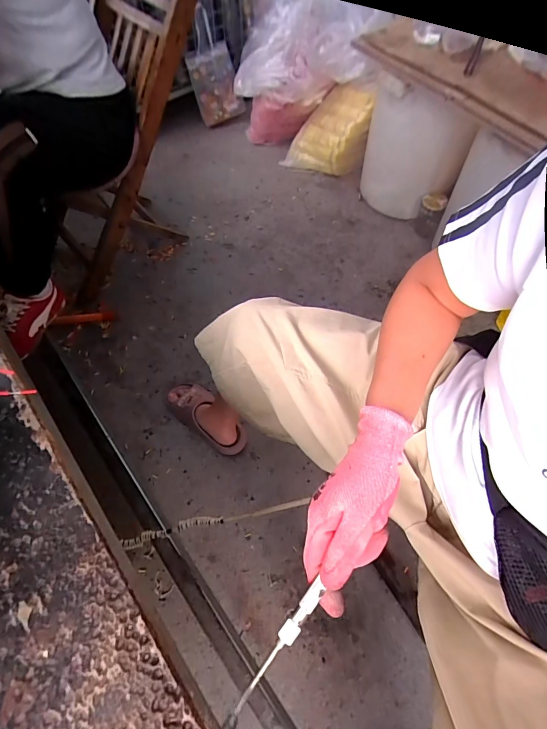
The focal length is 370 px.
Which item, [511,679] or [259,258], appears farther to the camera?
[259,258]

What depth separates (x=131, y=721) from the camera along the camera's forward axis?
282mm

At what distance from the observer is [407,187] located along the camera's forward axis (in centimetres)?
121.4

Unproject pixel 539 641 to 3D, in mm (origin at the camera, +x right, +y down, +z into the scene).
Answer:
(229, 238, 320)

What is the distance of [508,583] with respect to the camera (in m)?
0.338

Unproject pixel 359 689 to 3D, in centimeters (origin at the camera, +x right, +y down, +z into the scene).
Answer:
(16.6, 62.8, 71.9)

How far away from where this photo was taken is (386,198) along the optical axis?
126.9 cm

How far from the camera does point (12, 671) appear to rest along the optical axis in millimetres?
299

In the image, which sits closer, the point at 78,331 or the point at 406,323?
the point at 406,323

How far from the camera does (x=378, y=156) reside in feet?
3.818

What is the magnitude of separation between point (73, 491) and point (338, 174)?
1.354 m

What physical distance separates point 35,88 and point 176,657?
0.967m

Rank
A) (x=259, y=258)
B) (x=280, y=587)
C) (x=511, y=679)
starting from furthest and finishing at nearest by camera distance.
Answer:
(x=259, y=258), (x=280, y=587), (x=511, y=679)

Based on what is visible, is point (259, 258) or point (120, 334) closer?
point (120, 334)

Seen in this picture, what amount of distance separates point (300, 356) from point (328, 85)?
109.9 cm

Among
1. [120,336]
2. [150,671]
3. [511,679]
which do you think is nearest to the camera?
[150,671]

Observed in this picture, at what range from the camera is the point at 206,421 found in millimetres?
889

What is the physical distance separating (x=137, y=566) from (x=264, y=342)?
1.983ft

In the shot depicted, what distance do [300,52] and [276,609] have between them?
1513mm

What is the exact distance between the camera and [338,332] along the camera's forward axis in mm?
540

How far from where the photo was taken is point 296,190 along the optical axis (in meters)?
1.324

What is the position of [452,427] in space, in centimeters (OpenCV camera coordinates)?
(19.8, 7.0, 41.1)

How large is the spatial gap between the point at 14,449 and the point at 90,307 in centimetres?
83.5
